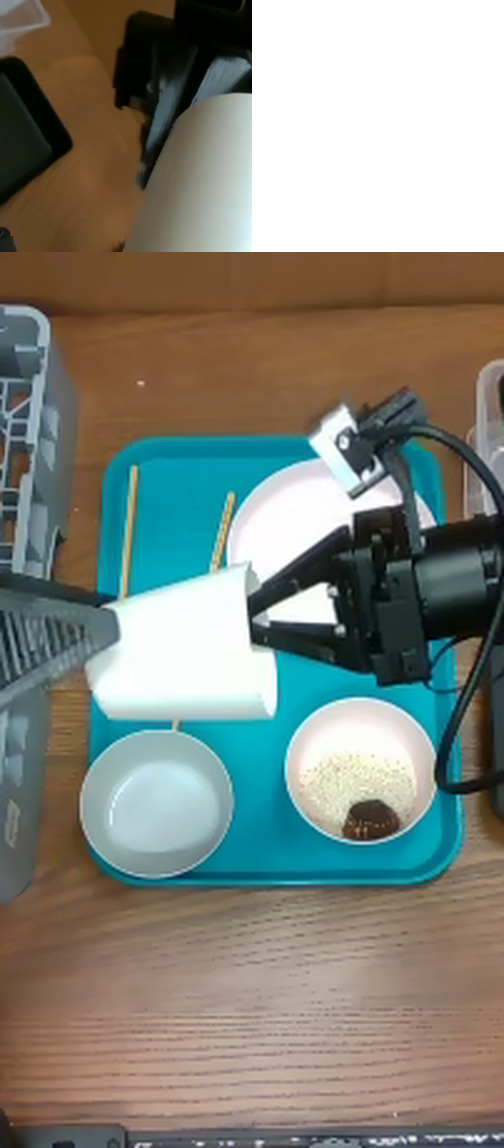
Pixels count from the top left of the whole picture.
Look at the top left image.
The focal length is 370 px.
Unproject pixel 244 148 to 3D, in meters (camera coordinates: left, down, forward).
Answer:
(-0.034, 0.007, 0.104)

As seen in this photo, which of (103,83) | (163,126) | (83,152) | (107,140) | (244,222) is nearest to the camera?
(244,222)

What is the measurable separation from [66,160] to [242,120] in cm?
62.8

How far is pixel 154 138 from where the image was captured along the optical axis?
155 millimetres

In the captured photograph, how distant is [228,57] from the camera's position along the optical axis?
18.1cm

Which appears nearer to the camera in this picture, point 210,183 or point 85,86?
point 210,183

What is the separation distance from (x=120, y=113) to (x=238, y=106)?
87.9 cm

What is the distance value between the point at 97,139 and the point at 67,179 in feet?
0.540

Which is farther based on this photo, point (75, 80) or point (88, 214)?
point (75, 80)

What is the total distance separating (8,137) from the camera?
62.5 centimetres

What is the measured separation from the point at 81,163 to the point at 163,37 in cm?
58.3

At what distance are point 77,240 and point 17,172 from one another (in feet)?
0.496

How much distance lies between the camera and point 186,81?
177 millimetres

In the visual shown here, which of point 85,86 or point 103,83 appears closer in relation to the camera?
point 85,86

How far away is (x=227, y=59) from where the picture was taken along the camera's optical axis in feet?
0.589

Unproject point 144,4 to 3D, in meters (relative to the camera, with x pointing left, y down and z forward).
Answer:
(-0.049, -0.315, 0.953)

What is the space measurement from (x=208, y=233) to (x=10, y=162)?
55.1 cm

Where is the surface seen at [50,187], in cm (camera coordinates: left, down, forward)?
(12.1, 10.2, 65.4)

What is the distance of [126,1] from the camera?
3.169ft

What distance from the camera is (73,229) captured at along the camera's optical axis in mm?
652

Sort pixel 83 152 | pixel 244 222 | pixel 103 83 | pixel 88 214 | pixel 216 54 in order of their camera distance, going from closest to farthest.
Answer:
pixel 244 222 → pixel 216 54 → pixel 88 214 → pixel 83 152 → pixel 103 83

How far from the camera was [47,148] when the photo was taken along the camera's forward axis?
687 mm

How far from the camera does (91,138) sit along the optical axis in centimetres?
82.5
